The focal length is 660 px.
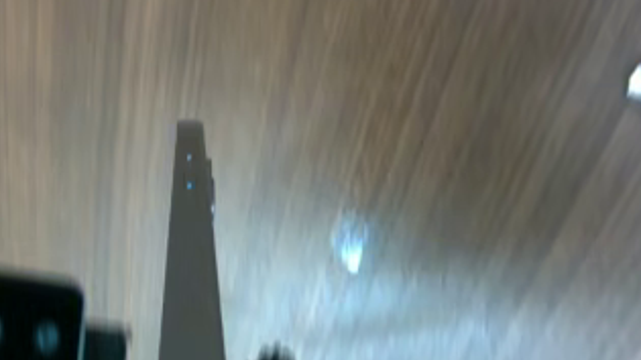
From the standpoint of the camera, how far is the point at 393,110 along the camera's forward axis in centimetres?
31.0

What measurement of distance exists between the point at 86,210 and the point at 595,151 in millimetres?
291

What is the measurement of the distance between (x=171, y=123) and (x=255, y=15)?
0.081 m

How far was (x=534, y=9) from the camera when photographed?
0.274 metres

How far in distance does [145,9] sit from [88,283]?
0.656 ft

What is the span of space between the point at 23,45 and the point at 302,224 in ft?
0.686

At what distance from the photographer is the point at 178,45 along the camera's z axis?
34.4cm

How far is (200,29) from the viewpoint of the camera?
0.336 meters

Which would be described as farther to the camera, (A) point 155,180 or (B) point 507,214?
(A) point 155,180

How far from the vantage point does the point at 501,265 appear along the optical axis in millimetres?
314

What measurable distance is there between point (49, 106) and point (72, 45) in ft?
0.155

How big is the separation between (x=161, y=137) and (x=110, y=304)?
13.9cm

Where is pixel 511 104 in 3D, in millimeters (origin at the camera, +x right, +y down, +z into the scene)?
(75, -30, 289)

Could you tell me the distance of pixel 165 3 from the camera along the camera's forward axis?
0.338 metres

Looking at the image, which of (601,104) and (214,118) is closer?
(601,104)

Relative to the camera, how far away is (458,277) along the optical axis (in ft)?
1.062

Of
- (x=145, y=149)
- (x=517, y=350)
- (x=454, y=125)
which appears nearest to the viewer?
(x=454, y=125)

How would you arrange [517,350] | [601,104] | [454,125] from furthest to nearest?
1. [517,350]
2. [454,125]
3. [601,104]

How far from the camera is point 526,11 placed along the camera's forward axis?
276 millimetres

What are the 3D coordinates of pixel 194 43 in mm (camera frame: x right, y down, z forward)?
(-66, -71, 339)

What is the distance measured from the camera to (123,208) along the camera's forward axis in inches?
15.73

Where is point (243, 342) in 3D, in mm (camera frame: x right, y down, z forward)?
(-47, 98, 394)

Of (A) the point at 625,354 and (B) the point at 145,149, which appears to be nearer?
(A) the point at 625,354
